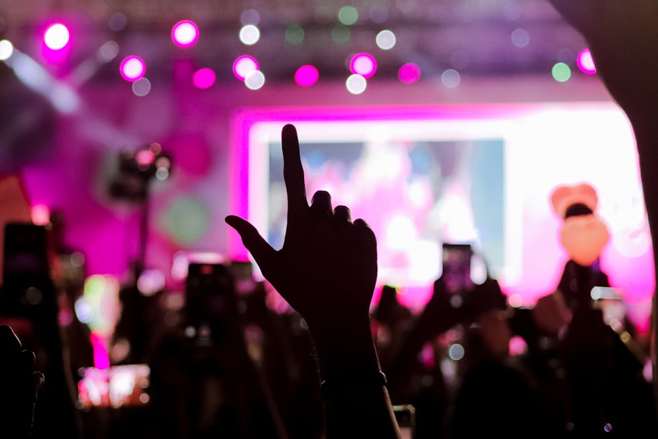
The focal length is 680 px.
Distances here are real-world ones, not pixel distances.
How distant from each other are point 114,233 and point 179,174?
96cm

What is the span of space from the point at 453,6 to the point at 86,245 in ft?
13.9

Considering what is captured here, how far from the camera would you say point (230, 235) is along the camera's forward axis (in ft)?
21.4

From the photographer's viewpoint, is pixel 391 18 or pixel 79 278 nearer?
pixel 79 278

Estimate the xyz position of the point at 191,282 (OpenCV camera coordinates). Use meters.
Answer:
(-0.37, 0.17, 1.83)

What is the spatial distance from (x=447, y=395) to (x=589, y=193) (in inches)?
45.0

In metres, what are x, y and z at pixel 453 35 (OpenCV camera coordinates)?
(1.14, -1.69, 6.23)

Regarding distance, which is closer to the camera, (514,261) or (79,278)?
(79,278)

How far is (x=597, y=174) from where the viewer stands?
6.05m

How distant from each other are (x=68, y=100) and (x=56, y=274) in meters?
4.95

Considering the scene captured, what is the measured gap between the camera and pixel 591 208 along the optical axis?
1453 millimetres

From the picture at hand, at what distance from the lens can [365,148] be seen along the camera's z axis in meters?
6.22

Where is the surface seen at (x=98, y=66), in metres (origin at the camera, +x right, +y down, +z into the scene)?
(-2.31, -1.54, 6.82)

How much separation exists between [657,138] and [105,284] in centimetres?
561

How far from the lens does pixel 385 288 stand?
2145 millimetres

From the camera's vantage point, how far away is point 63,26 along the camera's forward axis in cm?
615

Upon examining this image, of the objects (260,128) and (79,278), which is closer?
(79,278)

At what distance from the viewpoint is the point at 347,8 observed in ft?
19.2

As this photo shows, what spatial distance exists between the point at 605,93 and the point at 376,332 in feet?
14.2

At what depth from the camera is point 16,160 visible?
6777mm

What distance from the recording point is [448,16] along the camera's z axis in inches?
235
